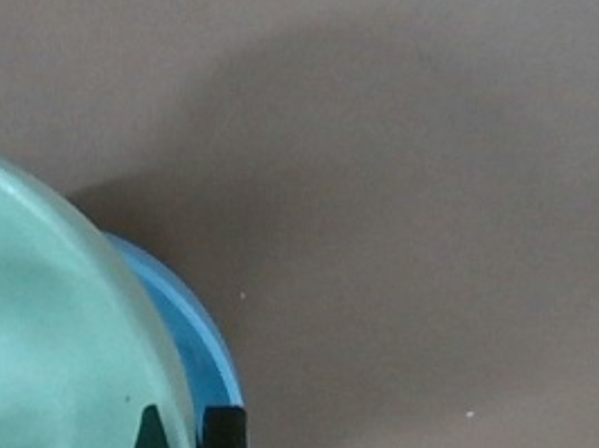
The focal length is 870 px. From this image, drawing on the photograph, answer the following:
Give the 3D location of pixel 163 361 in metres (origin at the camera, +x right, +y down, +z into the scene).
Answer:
(-0.024, 0.024, 0.153)

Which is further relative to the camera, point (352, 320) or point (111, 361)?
point (352, 320)

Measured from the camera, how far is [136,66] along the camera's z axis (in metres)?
0.285

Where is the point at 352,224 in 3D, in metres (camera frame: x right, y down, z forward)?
(0.017, -0.001, 0.291)

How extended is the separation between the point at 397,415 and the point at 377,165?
85 millimetres

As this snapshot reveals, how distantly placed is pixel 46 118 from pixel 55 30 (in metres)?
0.030

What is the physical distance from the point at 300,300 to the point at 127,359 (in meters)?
0.115

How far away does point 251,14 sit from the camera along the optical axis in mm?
279

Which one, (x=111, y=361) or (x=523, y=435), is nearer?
(x=111, y=361)

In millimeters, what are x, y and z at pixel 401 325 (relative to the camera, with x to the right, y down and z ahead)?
(34, 33, 297)

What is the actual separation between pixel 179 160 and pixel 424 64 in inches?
3.41

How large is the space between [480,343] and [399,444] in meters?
0.045

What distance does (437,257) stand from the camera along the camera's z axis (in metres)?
0.291

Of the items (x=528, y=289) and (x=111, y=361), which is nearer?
(x=111, y=361)

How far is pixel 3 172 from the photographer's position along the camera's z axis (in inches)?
5.80

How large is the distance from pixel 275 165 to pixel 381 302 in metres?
0.058

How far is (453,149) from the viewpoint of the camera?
0.284 m

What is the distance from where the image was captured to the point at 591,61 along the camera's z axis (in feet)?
0.902

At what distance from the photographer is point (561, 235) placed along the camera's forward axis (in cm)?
28.7

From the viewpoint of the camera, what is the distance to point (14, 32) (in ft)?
0.934

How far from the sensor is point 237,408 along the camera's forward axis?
0.527 feet
